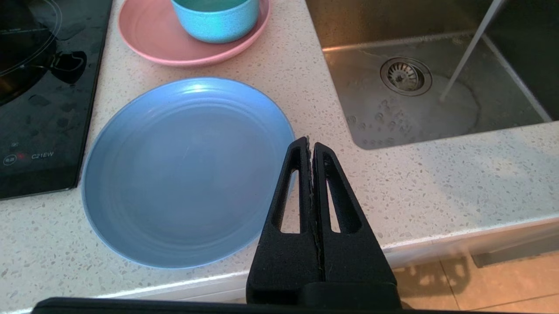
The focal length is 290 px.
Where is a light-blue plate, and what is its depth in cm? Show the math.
Pixel: (185, 158)
Endpoints: (148, 265), (216, 77)
Apparent size = sqrt((216 - 148)**2 + (265 - 77)**2) = 200 px
Actual size ~ 20.4 cm
Distance = focal length * actual size / apparent size = 290 * 20.4 / 200 = 29.6 cm
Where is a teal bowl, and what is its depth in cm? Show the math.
Pixel: (218, 21)
Endpoints: (180, 21), (256, 21)
Apparent size = 256 - 180 = 76 px
Actual size ~ 9.5 cm
Distance = focal length * actual size / apparent size = 290 * 9.5 / 76 = 36.2 cm
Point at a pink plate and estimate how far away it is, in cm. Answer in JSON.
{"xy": [154, 34], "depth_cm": 38.9}
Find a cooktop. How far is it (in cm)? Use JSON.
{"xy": [53, 29], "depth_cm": 39.4}
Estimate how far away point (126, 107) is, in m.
0.307
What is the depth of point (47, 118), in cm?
32.6
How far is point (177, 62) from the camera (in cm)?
33.3
